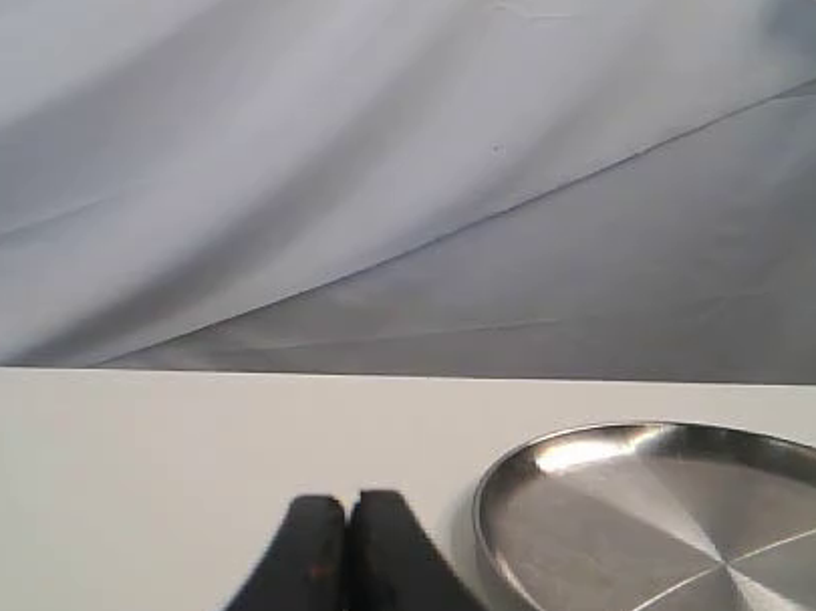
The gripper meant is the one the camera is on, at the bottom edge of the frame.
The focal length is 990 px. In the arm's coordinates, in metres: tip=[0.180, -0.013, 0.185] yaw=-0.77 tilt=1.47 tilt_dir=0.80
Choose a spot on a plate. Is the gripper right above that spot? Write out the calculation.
Plate: pixel (738, 567)
Where the gripper would land: below the picture
Offset right in the picture ≈ 0.193 m
Offset up in the picture ≈ 0.279 m
Picture right, in the arm's axes = (cos(yaw), sin(yaw)) = (cos(-0.77), sin(-0.77)) = (0.718, -0.696)
Picture up, in the arm's axes = (-sin(yaw), cos(yaw)) = (0.696, 0.718)
Move = offset right · picture right + offset up · picture up = 0.193 · (0.718, -0.696) + 0.279 · (0.696, 0.718) = (0.333, 0.066) m
Goal = tip + move = (0.180, -0.013) + (0.333, 0.066) = (0.513, 0.053) m
Distance to move = √(0.333² + 0.066²) = 0.339 m
Lined up (within 0.02 m)? 0.339 ≥ 0.02, so no
